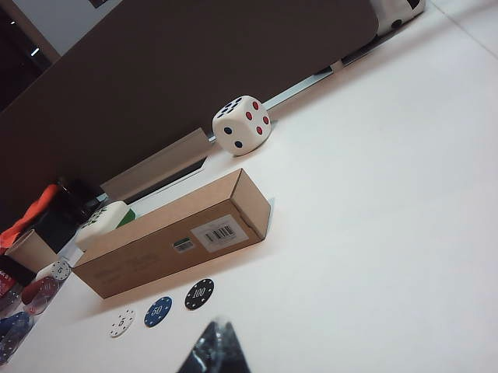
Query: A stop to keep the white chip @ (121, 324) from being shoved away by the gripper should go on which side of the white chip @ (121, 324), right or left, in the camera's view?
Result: left
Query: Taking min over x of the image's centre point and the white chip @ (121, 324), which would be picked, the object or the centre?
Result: the object
